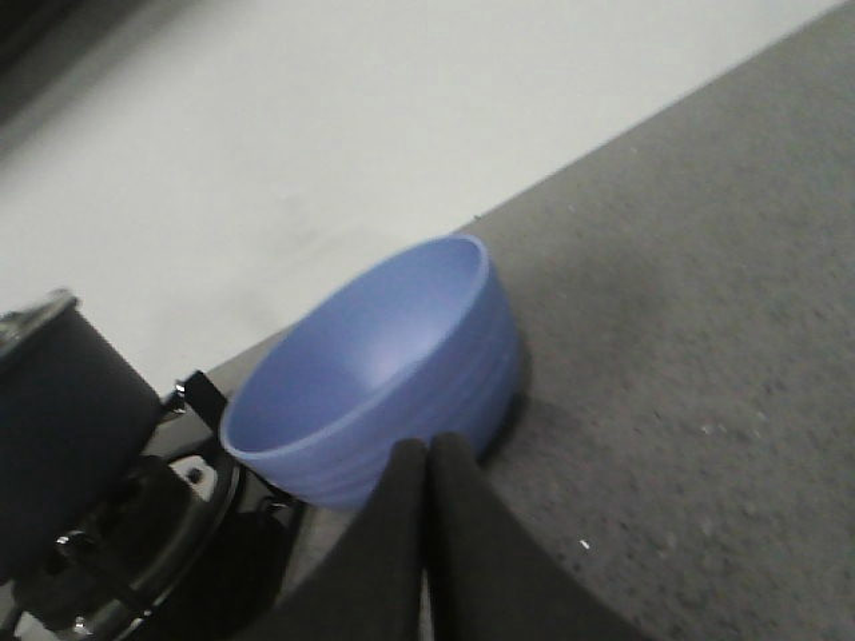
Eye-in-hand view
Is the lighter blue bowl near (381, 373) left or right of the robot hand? left
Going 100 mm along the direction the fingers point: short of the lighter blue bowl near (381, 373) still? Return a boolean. true
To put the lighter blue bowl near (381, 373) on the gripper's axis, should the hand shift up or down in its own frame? down
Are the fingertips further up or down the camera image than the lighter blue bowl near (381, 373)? down
